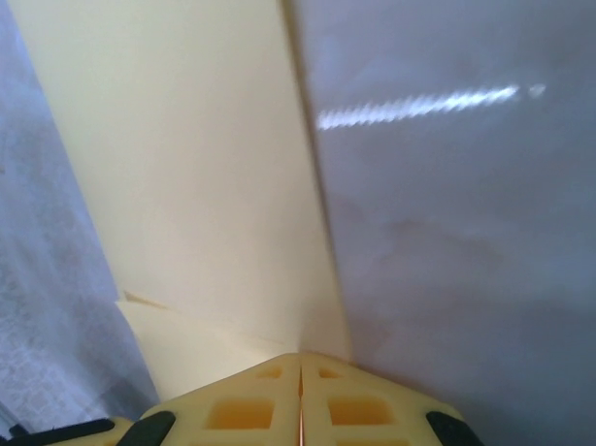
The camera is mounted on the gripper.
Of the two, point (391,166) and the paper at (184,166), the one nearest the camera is point (391,166).
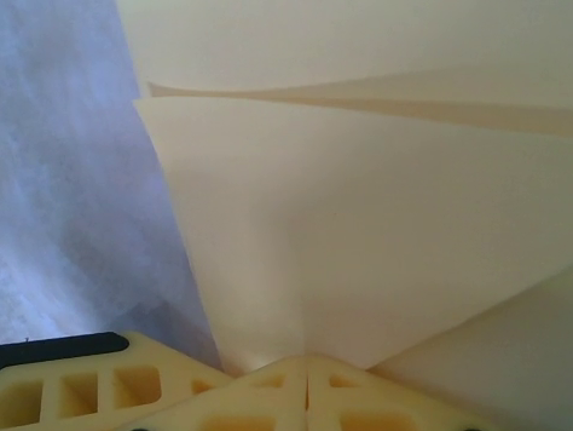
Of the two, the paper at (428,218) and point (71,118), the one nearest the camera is the paper at (428,218).
